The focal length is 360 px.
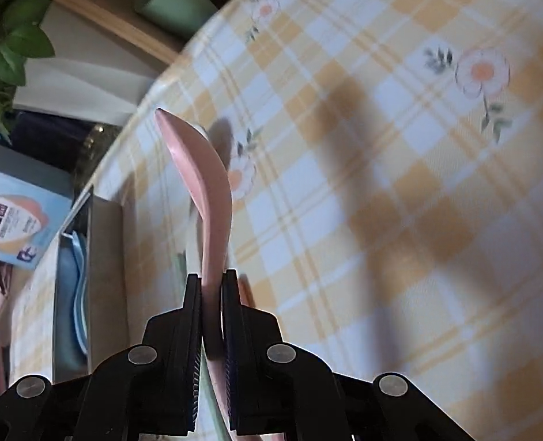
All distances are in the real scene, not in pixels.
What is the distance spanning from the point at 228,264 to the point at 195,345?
0.143 metres

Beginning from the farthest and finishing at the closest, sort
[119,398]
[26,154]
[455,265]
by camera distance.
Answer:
[26,154]
[455,265]
[119,398]

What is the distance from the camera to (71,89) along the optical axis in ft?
1.124

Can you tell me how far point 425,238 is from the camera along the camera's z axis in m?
0.148

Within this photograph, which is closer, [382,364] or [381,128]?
[382,364]

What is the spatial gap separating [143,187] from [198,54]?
5.92 inches

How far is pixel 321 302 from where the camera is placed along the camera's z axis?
0.570ft

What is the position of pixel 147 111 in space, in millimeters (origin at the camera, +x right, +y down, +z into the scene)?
(-141, -126, 380)

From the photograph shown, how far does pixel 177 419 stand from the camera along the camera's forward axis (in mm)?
63

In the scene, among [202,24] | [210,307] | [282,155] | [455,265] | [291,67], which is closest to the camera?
[210,307]

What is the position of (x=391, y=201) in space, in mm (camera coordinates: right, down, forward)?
(58, -9, 165)

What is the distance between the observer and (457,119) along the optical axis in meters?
0.150

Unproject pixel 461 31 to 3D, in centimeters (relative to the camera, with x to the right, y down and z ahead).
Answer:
(11.1, -10.0, 15.7)

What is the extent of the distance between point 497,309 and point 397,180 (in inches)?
3.08

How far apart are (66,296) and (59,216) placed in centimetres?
33.3

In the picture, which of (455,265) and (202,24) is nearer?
(455,265)

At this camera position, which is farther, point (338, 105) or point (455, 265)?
point (338, 105)

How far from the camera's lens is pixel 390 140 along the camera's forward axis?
0.572 feet

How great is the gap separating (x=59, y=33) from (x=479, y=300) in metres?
0.422

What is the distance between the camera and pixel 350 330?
159mm

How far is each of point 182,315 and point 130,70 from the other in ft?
1.222

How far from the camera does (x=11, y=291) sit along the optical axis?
33.14 inches

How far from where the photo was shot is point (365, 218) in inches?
6.80
